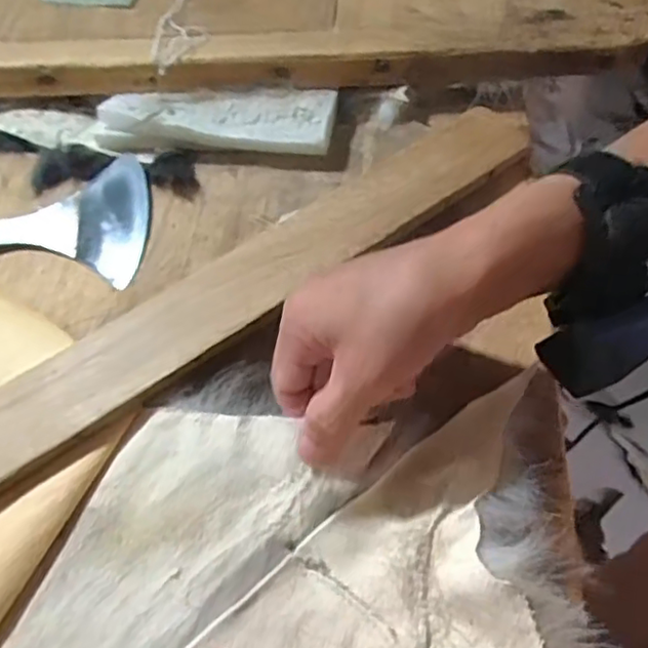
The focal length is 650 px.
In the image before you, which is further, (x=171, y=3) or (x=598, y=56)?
(x=171, y=3)

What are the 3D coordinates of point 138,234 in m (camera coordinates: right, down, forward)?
(-0.111, -0.054, 0.391)

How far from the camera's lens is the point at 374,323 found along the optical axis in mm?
251

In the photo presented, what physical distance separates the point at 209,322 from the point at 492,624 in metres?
0.19

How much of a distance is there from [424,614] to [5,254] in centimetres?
31.4

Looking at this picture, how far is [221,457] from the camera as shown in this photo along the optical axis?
305 millimetres

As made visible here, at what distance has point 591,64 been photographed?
15.30 inches

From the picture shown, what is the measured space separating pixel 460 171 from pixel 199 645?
277 mm

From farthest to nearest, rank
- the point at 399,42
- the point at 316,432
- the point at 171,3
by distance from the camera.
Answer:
the point at 171,3
the point at 399,42
the point at 316,432

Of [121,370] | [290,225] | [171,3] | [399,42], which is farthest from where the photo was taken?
[171,3]

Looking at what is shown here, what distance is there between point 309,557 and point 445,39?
0.31 m

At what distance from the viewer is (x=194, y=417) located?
1.028 ft

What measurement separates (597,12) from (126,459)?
14.52 inches

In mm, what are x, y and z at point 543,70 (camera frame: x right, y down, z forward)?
(133, -154, 395)

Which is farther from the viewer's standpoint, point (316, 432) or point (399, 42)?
point (399, 42)

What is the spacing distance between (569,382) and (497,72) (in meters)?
0.21

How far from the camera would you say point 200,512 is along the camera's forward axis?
0.976 feet

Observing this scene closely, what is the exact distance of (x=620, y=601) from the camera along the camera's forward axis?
0.45 metres

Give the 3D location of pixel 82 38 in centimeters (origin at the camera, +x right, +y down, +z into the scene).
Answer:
(-15.9, -18.8, 43.0)

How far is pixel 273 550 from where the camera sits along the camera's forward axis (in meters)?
0.28

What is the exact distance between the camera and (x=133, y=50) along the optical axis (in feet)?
1.38

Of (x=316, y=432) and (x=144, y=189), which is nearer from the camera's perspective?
(x=316, y=432)

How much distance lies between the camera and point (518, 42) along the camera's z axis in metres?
0.39
